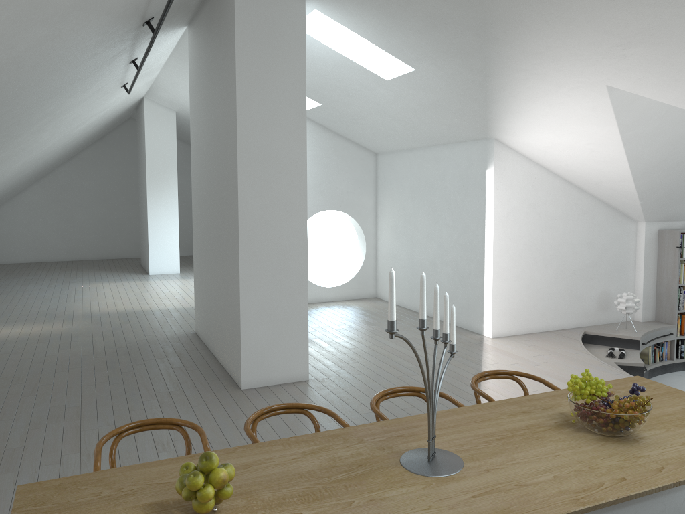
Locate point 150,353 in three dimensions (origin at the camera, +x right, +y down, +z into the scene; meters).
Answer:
(-2.32, 1.38, 7.17)

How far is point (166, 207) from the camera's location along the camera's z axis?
14.1m

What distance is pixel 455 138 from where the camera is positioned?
821cm

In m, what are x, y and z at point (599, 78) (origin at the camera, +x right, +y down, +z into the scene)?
(2.26, -1.41, 5.20)

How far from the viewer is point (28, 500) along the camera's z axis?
7.15 ft

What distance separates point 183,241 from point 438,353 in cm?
1275

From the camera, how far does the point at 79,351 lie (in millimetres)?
7276

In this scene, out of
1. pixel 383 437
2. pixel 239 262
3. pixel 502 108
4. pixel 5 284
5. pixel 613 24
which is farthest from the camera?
pixel 5 284

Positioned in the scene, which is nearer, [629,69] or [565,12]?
[565,12]

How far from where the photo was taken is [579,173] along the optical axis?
768 cm

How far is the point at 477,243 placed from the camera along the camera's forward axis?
8037mm

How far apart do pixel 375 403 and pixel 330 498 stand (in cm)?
135

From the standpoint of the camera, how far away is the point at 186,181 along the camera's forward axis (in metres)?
18.2

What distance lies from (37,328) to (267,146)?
199 inches

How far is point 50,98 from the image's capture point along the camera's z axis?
6299mm

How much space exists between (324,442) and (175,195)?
40.1ft

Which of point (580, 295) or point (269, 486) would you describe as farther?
point (580, 295)

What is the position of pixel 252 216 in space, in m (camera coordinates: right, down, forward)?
(-0.87, -0.22, 5.75)

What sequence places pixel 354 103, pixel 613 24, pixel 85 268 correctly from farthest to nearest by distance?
pixel 85 268, pixel 354 103, pixel 613 24

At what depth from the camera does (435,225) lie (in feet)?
29.4

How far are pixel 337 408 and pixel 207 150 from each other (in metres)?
3.45

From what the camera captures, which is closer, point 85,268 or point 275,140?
point 275,140

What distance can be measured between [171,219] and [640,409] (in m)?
12.7
